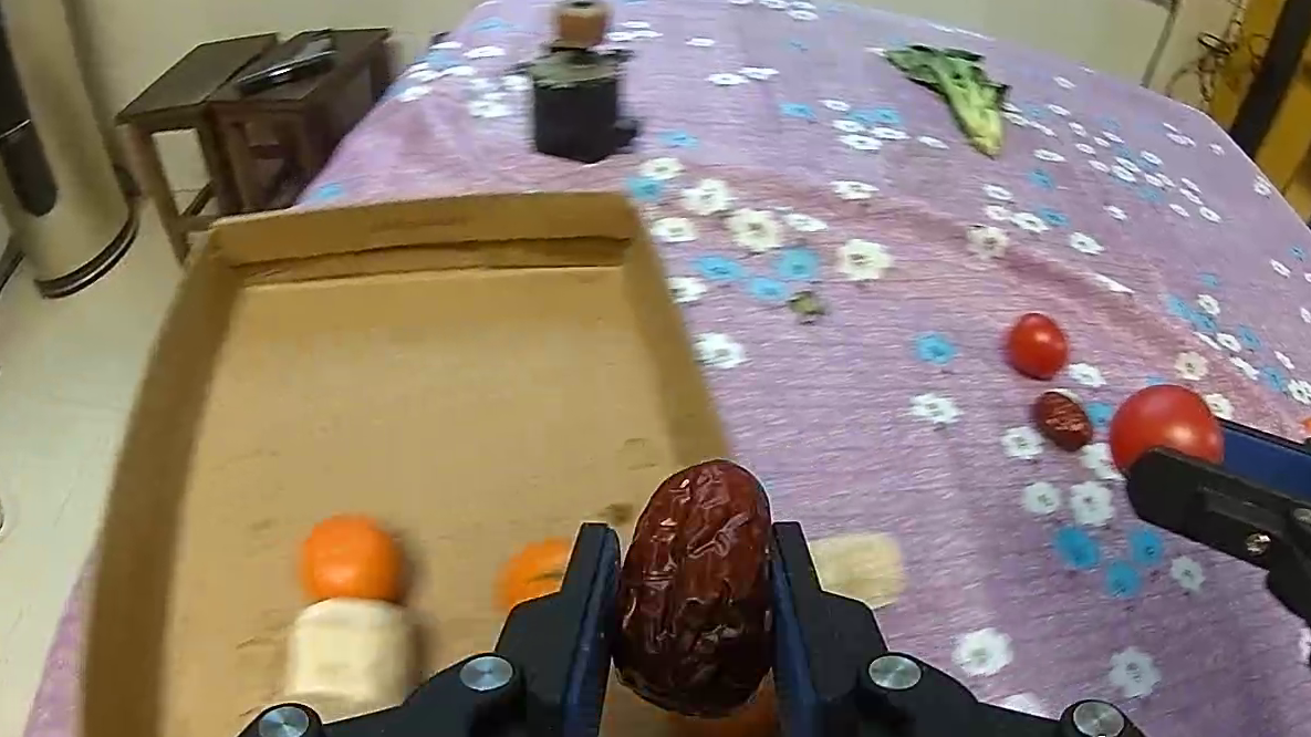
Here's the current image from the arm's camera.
For someone standing in front of the camera and facing it, is the green leafy vegetable seen at (x=960, y=107) to their right or left?
=> left
Which way, left or right, should you tell someone standing in front of the camera and facing it to turn so the green leafy vegetable seen at (x=960, y=107) is straight ahead?
=> left
If a scanner read this picture from top to bottom, which of the wrinkled dark red date seen at (x=695, y=600) or the green leafy vegetable seen at (x=960, y=107) would get scanned last?
=> the wrinkled dark red date
